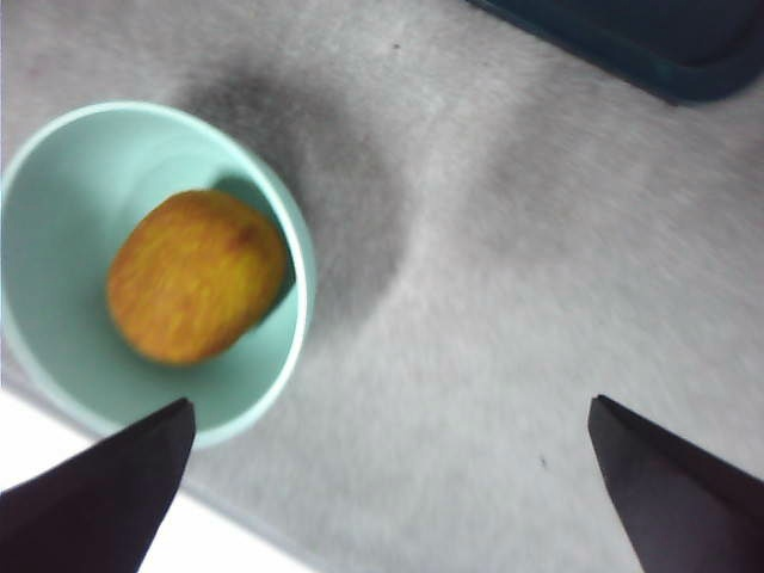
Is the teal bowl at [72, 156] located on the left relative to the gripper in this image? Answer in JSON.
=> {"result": true}
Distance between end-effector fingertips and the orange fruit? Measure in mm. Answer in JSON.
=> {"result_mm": 107}
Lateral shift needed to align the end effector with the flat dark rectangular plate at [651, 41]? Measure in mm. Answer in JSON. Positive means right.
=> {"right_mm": 90}
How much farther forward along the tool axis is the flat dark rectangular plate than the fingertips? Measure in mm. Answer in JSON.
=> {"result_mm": 103}
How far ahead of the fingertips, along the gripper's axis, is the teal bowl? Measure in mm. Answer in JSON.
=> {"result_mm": 93}
